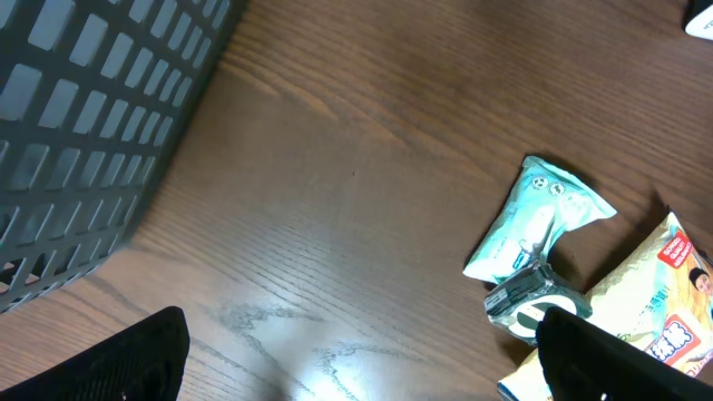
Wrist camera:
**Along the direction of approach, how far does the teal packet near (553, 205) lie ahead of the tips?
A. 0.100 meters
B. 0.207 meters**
B

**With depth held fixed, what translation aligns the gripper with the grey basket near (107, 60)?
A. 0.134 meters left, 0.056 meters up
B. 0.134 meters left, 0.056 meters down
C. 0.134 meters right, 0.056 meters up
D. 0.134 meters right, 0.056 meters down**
A

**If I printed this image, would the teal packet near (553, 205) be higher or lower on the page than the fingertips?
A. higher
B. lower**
A

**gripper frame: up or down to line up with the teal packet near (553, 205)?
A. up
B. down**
B

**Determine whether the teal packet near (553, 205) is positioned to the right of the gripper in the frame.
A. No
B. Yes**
B

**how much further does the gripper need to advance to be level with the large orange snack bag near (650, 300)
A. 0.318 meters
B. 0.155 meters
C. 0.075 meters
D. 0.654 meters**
B

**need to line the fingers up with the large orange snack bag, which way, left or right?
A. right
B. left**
A

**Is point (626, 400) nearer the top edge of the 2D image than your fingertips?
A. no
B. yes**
A

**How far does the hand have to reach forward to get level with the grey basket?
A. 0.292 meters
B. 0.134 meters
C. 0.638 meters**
B

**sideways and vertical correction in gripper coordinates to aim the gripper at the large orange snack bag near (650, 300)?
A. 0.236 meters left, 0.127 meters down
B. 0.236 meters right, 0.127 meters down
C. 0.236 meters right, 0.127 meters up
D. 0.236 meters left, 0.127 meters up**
B

